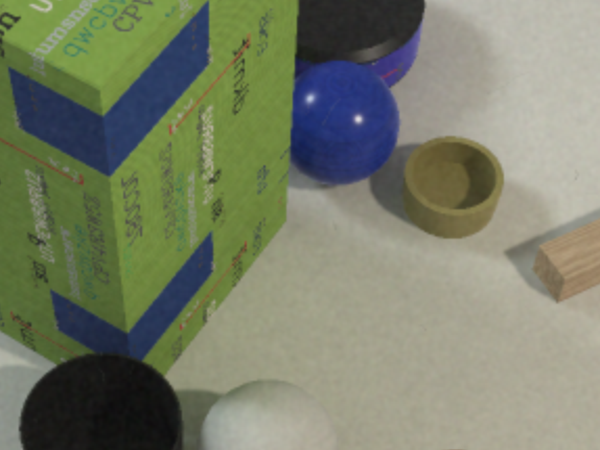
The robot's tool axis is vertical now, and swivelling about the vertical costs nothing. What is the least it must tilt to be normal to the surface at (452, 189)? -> about 0 deg
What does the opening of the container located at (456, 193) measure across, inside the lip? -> about 0.039 metres
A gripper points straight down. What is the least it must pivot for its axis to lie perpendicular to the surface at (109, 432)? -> about 0 deg
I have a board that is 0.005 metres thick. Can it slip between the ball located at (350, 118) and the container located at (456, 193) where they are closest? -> yes
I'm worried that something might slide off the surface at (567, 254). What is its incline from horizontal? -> about 0 deg
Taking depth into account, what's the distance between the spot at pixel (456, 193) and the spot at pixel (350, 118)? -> about 0.071 metres
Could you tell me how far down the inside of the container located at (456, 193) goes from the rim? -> about 0.015 metres
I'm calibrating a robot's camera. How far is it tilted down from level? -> about 54 deg
